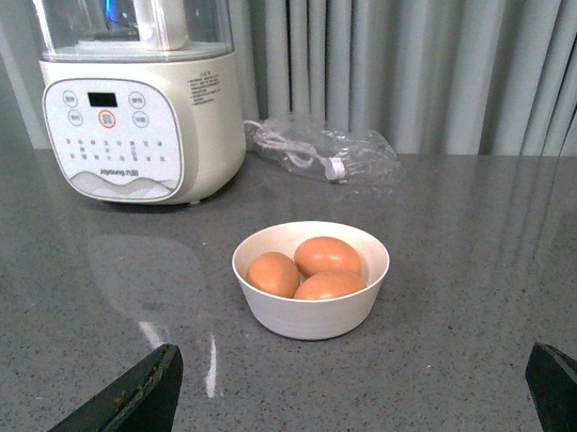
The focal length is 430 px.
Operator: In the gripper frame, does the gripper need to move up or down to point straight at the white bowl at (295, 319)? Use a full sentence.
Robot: In the gripper's own frame, the vertical direction toward the white bowl at (295, 319) is down.
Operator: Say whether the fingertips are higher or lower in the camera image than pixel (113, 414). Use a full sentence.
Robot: In the camera image, the fingertips appear higher than pixel (113, 414).
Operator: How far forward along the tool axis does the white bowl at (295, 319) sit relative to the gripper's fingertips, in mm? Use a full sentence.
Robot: Along where the gripper points, the separation between its tips and the white bowl at (295, 319) is 154 mm.
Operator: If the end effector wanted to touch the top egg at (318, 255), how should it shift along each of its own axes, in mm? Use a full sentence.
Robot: In the end effector's own frame, reaching the top egg at (318, 255) takes a move of 4 mm to the left, 98 mm down and 224 mm forward.
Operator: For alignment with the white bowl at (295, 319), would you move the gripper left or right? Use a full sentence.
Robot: The white bowl at (295, 319) is positioned to the gripper's left.
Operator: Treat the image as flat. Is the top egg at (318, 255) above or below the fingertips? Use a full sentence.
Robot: In the image, the top egg at (318, 255) is above the fingertips.
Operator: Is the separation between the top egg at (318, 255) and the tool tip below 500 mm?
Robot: Yes.
